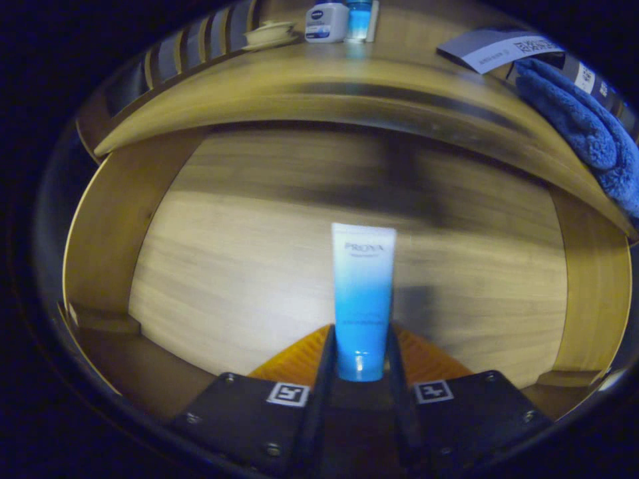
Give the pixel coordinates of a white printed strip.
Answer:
[497, 48]

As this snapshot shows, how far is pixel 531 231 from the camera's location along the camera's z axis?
0.159m

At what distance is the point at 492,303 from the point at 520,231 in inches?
4.01

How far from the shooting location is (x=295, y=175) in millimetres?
194

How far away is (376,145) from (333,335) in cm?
20.2

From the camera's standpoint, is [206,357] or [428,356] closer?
[428,356]

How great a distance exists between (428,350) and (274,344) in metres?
0.115

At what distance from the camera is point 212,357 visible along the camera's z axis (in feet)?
0.484

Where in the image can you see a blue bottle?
(360,20)

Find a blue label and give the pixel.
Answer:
(327, 20)

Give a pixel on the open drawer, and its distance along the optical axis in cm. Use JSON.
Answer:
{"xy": [231, 267], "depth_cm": 17.3}

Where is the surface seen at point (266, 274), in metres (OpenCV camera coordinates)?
(-0.043, 0.031, 0.170)

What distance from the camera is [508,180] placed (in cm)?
18.2

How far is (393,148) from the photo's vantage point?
0.198 m

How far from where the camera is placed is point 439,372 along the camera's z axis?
6.8 centimetres

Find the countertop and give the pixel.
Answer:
(357, 73)

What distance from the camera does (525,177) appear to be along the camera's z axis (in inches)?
7.22

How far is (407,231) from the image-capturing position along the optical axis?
172 mm

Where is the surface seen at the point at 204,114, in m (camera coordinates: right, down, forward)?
(-0.066, -0.075, 0.085)

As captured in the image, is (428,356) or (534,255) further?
(534,255)

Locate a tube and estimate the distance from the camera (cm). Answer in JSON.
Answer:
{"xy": [363, 293], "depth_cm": 11.1}

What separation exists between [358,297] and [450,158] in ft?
0.667
